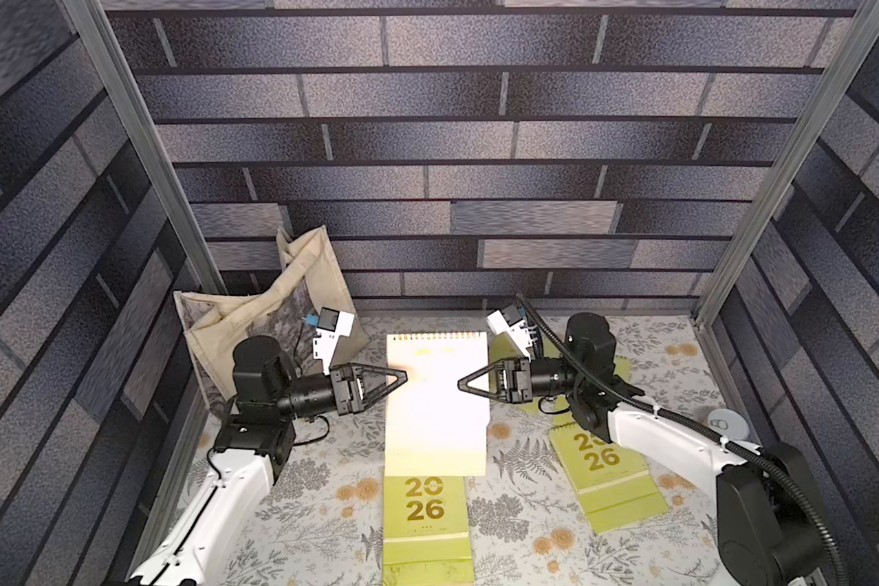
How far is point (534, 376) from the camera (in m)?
0.722
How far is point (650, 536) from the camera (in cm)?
89.1
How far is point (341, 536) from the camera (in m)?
0.892
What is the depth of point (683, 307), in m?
1.272
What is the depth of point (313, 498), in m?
0.937
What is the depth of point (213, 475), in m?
0.543
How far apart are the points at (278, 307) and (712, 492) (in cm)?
74.0
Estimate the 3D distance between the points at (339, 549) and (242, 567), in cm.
16.5
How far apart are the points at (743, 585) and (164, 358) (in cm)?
103.1
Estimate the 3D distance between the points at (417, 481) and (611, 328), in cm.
61.5
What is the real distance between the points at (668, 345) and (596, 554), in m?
0.558
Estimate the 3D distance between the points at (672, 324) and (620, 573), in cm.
64.0
